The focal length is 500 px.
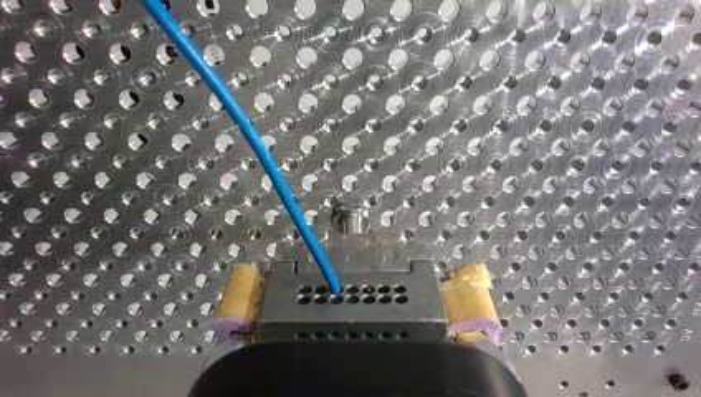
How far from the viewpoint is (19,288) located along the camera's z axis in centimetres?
27.2

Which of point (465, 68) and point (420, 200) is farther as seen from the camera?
point (420, 200)

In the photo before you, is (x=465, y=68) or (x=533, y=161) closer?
(x=465, y=68)

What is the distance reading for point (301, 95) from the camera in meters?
0.22

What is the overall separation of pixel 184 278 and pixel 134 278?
27 mm

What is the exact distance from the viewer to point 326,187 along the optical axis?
0.808 feet

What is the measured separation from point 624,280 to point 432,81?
0.16 m

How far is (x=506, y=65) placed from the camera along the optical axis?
0.720 feet

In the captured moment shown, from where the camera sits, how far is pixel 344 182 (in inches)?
9.66

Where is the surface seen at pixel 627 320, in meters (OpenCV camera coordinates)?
(0.160, 0.063, 0.291)

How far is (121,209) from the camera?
250mm

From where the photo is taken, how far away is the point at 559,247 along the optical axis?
26.6 cm

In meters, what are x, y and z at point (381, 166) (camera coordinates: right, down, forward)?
(0.014, -0.022, 0.241)

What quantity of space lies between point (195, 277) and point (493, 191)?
163 mm

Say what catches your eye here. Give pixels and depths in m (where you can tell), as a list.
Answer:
- cable (250,134)
- small stud (352,220): 0.247 m
- grey connector block (352,298)

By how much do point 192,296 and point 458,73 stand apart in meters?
0.18

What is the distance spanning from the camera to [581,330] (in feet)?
0.96

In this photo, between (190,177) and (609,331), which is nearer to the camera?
(190,177)
